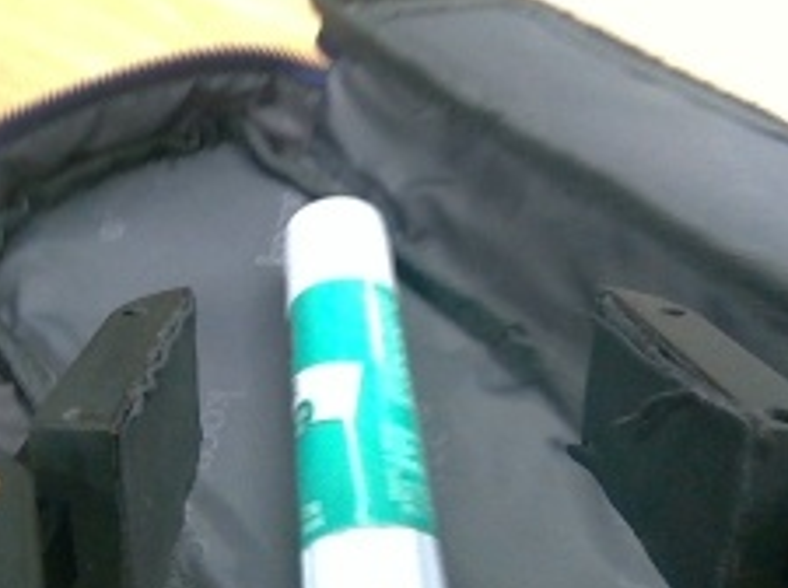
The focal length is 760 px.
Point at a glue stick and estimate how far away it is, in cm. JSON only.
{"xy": [369, 446], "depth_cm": 14.0}
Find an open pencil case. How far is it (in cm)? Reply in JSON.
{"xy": [709, 250], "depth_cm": 15.0}
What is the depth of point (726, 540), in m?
0.07
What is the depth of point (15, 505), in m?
0.06
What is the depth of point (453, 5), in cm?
24.6
